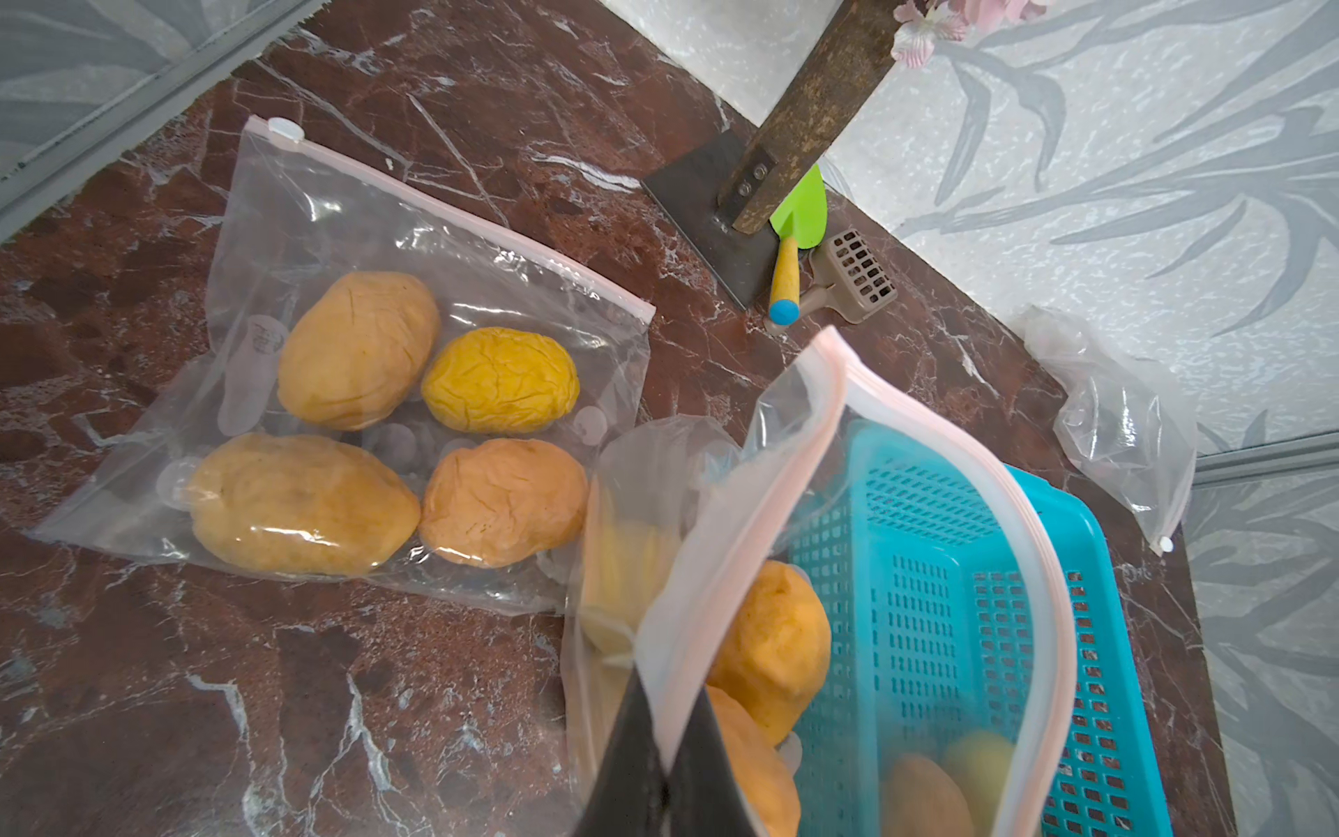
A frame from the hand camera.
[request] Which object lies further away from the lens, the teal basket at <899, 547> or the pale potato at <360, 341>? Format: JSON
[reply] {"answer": "teal basket"}
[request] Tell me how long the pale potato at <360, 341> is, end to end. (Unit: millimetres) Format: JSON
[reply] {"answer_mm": 84}
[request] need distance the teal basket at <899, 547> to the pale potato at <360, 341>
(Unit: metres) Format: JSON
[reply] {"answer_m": 0.427}
